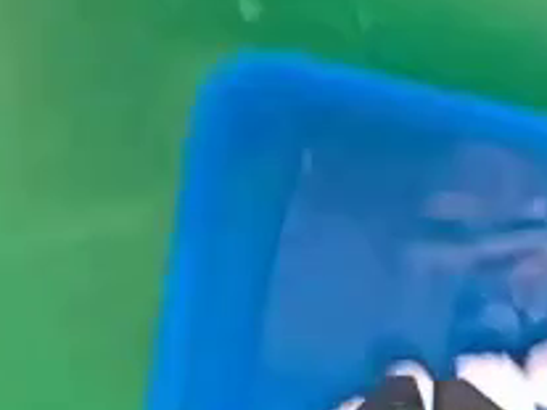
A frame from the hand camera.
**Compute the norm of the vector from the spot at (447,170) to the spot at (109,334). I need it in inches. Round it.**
Best guess: 3 inches.

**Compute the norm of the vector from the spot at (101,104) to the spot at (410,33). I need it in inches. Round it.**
Best guess: 2 inches.

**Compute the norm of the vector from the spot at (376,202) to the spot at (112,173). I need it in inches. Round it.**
Best guess: 2 inches.

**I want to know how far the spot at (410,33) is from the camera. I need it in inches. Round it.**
I'd estimate 6 inches.

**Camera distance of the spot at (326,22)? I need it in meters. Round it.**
Maybe 0.16 meters.

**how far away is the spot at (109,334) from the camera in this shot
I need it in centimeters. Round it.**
Maybe 19 centimeters.

